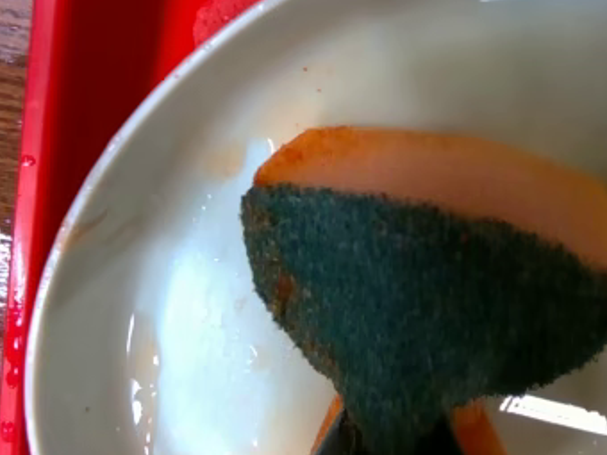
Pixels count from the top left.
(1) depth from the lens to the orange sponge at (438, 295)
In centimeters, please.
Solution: ~7.0 centimeters
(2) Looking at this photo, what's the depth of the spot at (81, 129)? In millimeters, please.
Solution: ~99 millimeters
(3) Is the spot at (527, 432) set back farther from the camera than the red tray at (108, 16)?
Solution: yes
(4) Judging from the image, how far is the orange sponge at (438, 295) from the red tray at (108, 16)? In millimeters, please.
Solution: ~66 millimeters
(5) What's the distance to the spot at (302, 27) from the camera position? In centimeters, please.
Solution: ~9.2 centimeters
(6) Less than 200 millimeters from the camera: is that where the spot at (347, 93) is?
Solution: yes
